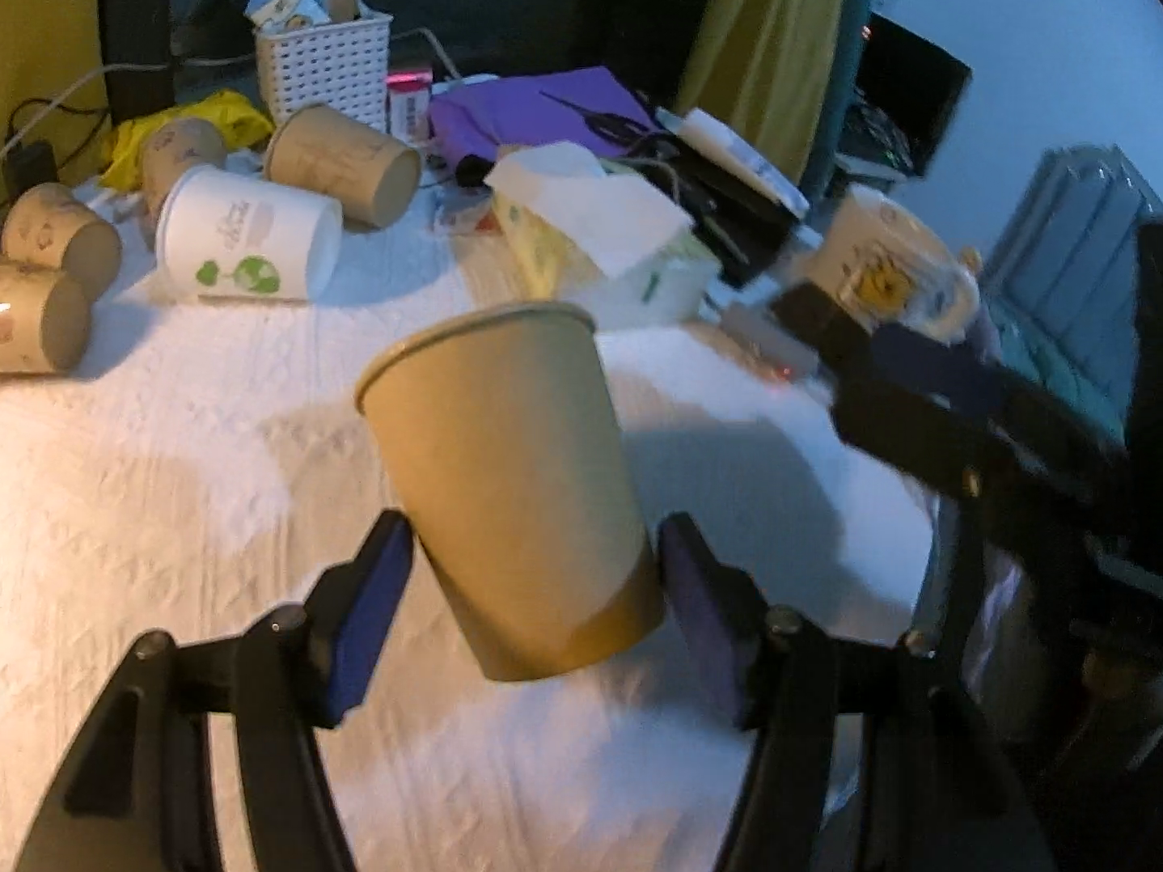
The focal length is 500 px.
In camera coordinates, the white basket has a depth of 29.5 centimeters.
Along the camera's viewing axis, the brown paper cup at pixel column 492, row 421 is 10.5 centimeters out.
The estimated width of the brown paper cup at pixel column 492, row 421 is 5.3 centimeters.
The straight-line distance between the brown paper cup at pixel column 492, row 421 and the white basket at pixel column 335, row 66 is 35.1 centimeters.
